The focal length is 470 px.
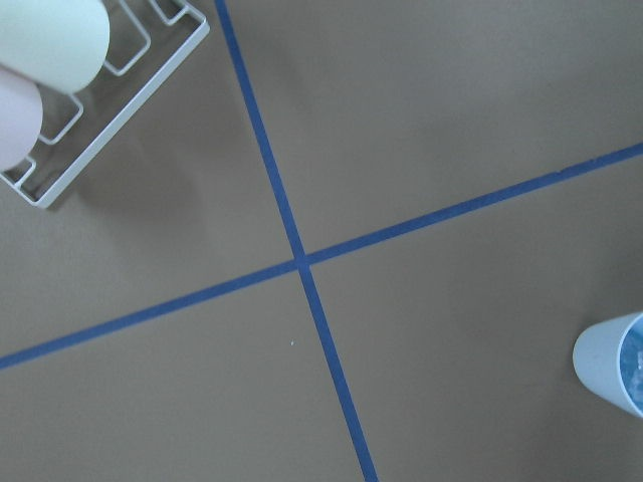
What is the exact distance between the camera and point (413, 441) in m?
0.373

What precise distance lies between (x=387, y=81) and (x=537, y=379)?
0.285 metres

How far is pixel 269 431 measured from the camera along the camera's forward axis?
0.380 meters

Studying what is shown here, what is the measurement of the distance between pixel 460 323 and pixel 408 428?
94mm

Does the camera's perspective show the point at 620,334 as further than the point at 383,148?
No

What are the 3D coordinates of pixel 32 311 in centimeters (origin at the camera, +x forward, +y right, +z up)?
(40.5, -25.1, -5.9)

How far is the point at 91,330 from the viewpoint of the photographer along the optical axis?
1.311 feet

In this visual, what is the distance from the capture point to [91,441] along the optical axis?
38.4 centimetres

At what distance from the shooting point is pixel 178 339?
15.55 inches

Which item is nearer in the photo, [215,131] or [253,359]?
[253,359]

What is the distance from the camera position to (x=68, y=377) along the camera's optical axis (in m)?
0.394

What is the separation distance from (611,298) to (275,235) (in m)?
0.284

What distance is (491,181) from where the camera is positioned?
40.5 centimetres

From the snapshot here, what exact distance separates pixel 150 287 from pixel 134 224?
5.9cm

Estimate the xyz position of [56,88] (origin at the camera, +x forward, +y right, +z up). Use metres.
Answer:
(0.348, -0.198, 0.116)

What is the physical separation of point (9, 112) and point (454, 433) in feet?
1.319

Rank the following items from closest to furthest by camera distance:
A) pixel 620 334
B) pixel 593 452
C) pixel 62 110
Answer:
1. pixel 620 334
2. pixel 593 452
3. pixel 62 110

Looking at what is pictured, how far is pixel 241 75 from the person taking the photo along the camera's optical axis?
0.432 m

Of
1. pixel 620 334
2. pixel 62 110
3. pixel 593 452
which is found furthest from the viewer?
pixel 62 110

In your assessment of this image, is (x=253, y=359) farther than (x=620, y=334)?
Yes

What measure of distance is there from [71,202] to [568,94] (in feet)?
1.490

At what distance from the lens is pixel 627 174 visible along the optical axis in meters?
0.401

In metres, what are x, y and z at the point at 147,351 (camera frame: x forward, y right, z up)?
(0.394, -0.147, -0.091)
